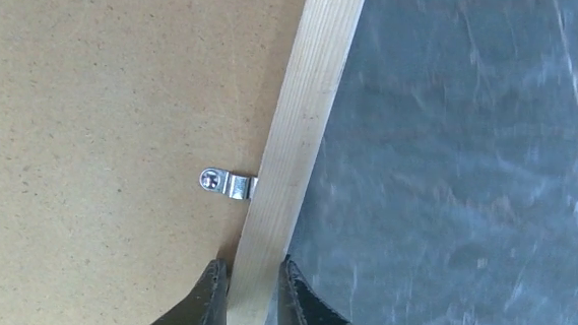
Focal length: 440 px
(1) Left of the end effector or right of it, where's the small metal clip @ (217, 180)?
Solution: left
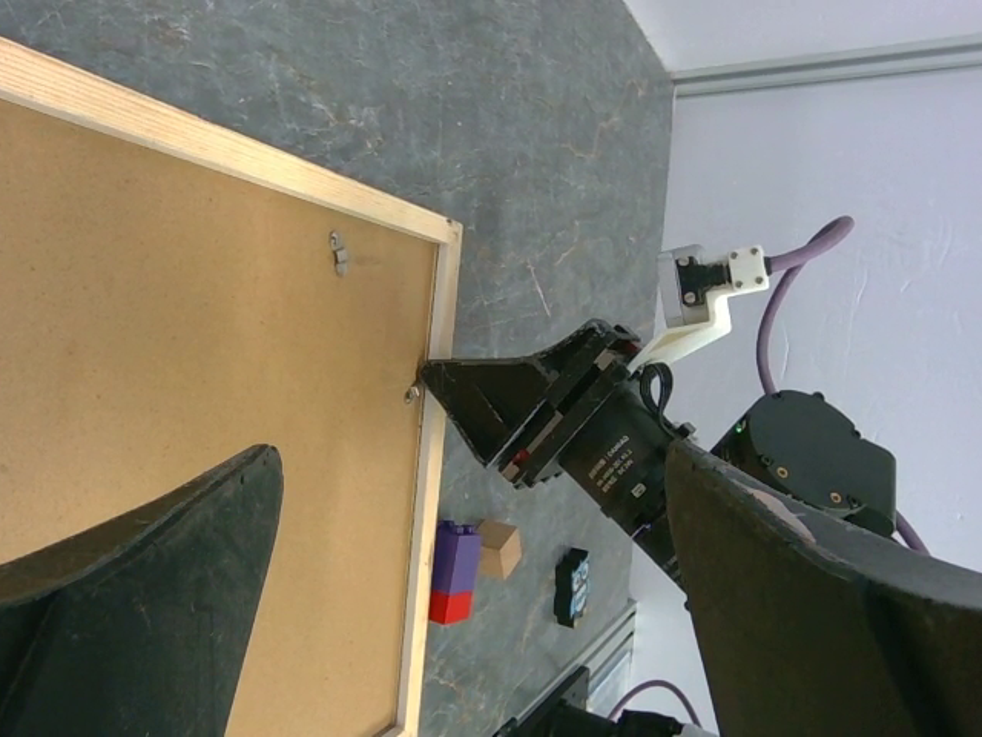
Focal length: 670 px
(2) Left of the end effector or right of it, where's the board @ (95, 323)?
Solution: left
